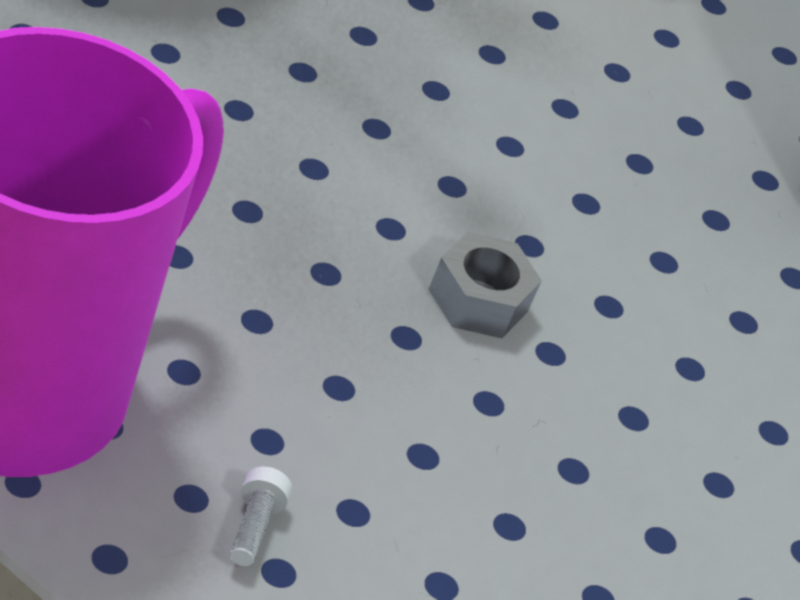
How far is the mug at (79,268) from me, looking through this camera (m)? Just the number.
0.688
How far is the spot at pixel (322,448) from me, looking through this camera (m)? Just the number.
0.795
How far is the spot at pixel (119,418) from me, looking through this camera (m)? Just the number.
0.767
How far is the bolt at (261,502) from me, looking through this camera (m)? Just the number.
0.757
